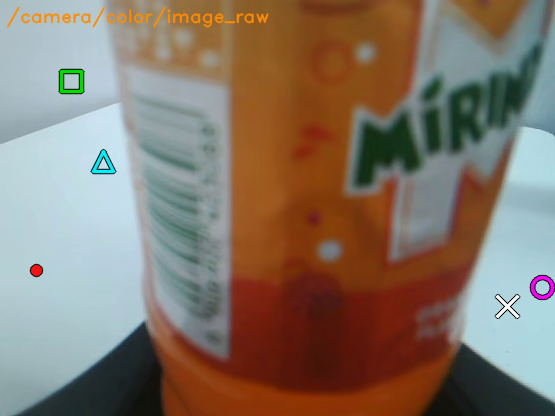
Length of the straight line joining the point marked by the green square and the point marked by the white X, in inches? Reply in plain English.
Around 20.0 in.
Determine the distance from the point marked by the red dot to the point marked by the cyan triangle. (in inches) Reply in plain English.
They're about 5.7 in apart.
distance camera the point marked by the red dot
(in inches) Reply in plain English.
The point marked by the red dot sits about 9.7 in away.
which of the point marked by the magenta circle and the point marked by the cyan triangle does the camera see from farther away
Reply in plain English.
That would be the point marked by the cyan triangle.
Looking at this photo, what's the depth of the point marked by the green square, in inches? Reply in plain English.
Close to 20.2 in.
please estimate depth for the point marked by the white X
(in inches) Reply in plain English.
Its depth is about 8.2 in.
